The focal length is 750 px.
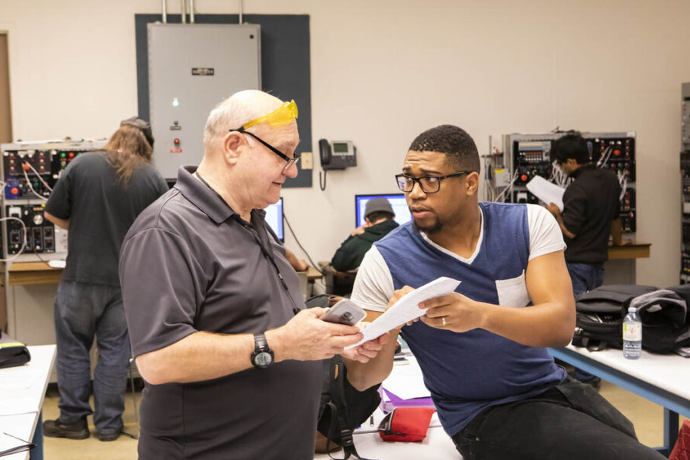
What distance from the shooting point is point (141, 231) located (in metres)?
1.70

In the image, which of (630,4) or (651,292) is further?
(630,4)

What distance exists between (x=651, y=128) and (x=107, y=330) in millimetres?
5151

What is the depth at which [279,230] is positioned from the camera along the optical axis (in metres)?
6.21

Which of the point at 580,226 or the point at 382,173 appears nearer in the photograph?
the point at 580,226

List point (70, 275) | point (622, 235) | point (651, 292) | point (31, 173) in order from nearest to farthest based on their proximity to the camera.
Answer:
point (651, 292) → point (70, 275) → point (31, 173) → point (622, 235)

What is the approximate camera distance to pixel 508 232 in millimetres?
2298

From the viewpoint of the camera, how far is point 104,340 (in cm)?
473

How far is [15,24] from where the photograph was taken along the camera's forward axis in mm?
5931

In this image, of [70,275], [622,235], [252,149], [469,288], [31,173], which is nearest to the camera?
[252,149]

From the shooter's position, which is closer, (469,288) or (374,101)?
(469,288)

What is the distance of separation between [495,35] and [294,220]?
2417 millimetres

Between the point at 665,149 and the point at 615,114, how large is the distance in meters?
0.60

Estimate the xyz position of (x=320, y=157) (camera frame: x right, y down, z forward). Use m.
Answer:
(-0.21, -0.61, 6.42)

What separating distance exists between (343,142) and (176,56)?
5.04 ft

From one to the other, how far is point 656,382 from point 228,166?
171 centimetres

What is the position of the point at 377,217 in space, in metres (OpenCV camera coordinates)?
(0.24, -0.09, 5.63)

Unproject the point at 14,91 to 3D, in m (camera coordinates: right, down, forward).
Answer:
(-2.62, -1.09, 5.95)

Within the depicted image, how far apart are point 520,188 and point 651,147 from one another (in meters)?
1.64

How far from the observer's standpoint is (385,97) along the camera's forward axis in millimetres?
6536

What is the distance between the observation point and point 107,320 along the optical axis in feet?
15.4

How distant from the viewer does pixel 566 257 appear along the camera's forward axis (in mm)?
5512

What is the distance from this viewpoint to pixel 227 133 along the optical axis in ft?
6.14
